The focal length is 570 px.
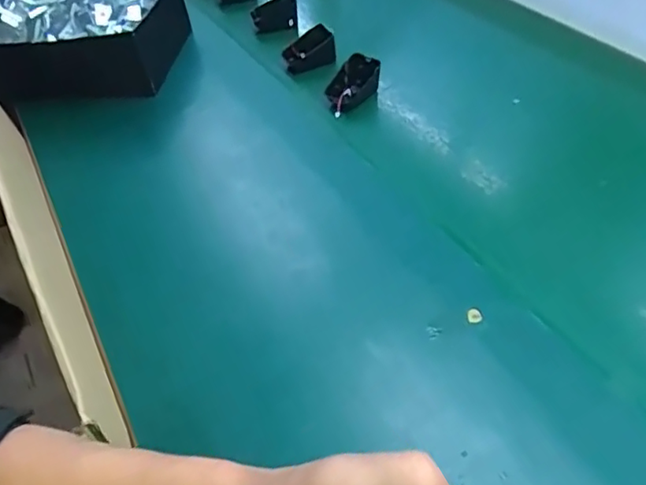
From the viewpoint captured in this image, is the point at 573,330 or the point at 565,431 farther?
the point at 573,330

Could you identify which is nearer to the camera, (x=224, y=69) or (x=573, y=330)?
(x=573, y=330)

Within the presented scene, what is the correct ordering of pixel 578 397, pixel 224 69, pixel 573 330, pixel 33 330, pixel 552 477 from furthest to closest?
pixel 224 69 → pixel 33 330 → pixel 573 330 → pixel 578 397 → pixel 552 477

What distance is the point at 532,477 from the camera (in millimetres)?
352

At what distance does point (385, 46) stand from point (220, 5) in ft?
1.721

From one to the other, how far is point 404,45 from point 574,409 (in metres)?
1.068

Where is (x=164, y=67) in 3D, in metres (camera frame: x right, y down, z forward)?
(-0.204, -0.225, 0.729)

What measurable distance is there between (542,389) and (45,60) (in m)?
0.645

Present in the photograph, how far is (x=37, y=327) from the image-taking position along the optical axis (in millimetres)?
670

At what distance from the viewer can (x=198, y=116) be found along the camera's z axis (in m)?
0.683

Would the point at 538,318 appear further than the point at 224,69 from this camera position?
No

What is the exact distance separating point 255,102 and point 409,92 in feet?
2.135

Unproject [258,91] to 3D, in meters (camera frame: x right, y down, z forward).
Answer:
(-0.080, -0.188, 0.710)

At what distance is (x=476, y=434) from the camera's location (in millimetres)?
374

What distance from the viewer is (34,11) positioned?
70.0 cm

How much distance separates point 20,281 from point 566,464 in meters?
0.612

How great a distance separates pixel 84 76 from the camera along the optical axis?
0.696m

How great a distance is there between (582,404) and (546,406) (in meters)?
0.025

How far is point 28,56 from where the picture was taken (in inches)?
26.52

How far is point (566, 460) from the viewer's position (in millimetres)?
358

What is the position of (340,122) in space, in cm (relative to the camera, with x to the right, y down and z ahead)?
(2.0, -13.7, 64.9)

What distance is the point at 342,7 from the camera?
129.8cm

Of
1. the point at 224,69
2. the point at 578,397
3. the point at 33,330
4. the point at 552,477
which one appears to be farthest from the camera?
the point at 224,69
